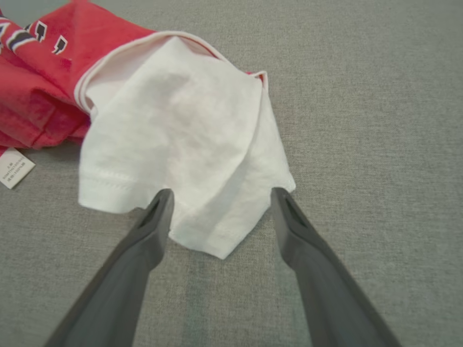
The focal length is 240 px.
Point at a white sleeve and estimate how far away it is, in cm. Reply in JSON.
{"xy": [183, 136], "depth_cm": 12.1}
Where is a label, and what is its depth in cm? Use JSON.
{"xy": [13, 165], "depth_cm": 18.8}
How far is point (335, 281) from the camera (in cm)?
6.4
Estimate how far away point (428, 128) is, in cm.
16.3
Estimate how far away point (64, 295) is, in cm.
14.8
